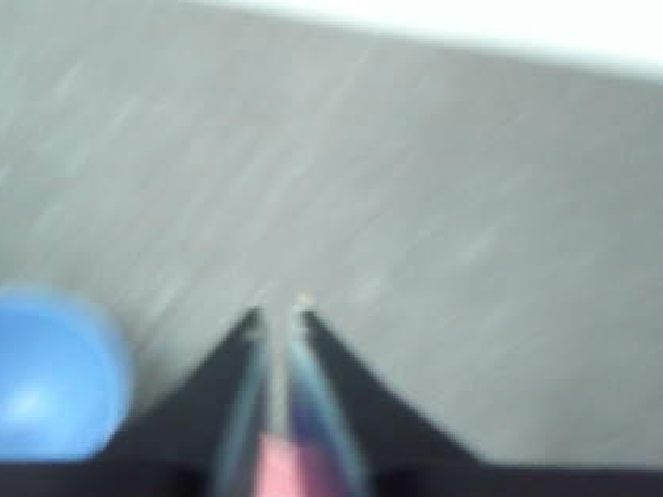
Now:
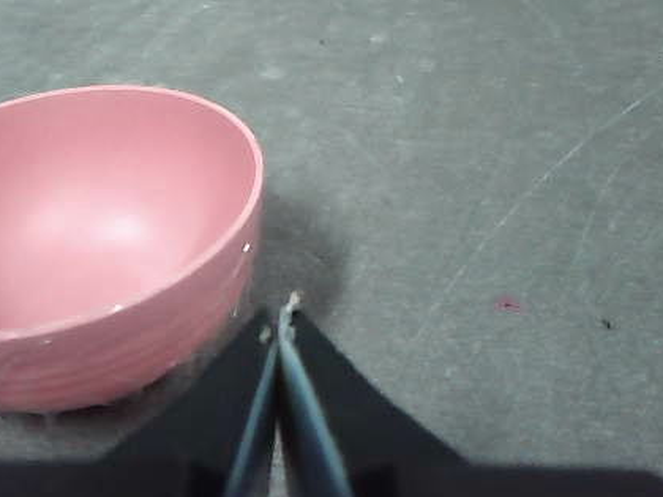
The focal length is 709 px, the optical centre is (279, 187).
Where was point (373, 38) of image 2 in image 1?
[478, 246]
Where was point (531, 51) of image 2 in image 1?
[636, 296]
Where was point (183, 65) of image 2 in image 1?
[292, 258]
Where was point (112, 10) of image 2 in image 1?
[221, 154]
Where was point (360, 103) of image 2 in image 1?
[464, 352]
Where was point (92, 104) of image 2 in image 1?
hidden
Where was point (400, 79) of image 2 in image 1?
[503, 319]
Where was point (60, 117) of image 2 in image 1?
hidden
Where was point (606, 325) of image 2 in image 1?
out of view
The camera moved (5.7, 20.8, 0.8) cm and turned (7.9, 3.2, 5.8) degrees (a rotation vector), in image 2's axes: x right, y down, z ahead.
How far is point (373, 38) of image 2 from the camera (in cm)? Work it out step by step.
Match in image 1: (478, 246)
Lens distortion: small
Without the rotation = (478, 246) rotated by (-7.9, -3.2, -5.8) degrees = (449, 326)
Shift in y = 326 - 38 = 288 px
Pixels from centre = 326 - 187 = 139 px
Depth = (focal length * move down - pixels from centre * move ahead) / shift = (709 * 20.8 - 139 * 0.8) / 288 = (14747.2 - 111.2) / 288 = 14636 / 288 = 50.8 cm
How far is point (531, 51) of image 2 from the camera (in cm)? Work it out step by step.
Match in image 1: (636, 296)
Lens distortion: small
Without the rotation = (636, 296) rotated by (-7.9, -3.2, -5.8) degrees = (611, 359)
Shift in y = 359 - 51 = 308 px
Pixels from centre = 359 - 187 = 172 px
Depth = (focal length * move down - pixels from centre * move ahead) / shift = (709 * 20.8 - 172 * 0.8) / 308 = (14747.2 - 137.6) / 308 = 14609.6 / 308 = 47.4 cm
